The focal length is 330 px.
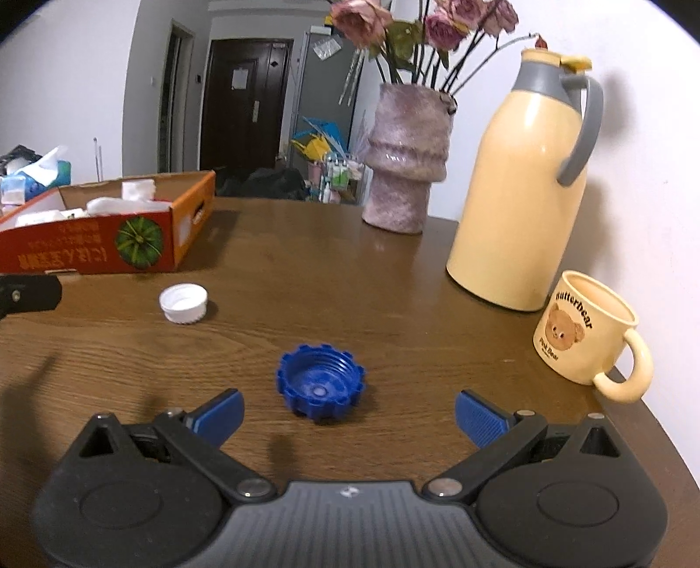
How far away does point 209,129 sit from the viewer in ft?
12.399

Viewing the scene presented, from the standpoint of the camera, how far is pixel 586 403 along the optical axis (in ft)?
0.754

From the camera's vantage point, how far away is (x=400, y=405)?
0.211m

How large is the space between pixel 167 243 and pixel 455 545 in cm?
33.9

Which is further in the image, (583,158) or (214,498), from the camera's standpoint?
(583,158)

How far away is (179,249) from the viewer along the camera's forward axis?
31.6 centimetres

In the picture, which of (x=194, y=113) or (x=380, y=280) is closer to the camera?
(x=380, y=280)

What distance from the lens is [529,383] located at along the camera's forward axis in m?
0.246

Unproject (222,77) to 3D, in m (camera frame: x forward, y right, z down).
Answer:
(3.370, -1.792, -3.304)

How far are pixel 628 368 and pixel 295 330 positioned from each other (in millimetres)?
398

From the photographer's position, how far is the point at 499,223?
31.7cm

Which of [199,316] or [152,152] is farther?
[152,152]

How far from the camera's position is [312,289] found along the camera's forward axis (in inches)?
12.72

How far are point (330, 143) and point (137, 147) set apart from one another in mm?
1825

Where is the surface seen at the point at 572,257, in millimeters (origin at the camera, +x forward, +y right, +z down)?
(424, 349, -92)

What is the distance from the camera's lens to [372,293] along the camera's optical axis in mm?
332

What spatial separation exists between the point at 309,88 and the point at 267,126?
1886 millimetres

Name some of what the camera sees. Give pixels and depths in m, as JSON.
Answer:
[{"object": "mug", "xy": [584, 328], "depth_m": 0.230}, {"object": "white cap", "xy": [183, 303], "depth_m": 0.242}, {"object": "cardboard box", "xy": [101, 245], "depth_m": 0.266}, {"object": "table", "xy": [306, 262], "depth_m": 0.371}, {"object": "blue cap", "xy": [322, 383], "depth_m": 0.203}]
